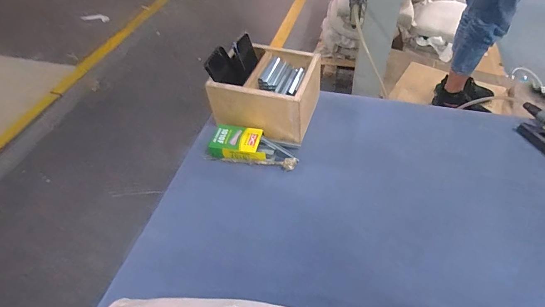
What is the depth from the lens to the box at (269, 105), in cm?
78.0
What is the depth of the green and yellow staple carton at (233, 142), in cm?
73.3
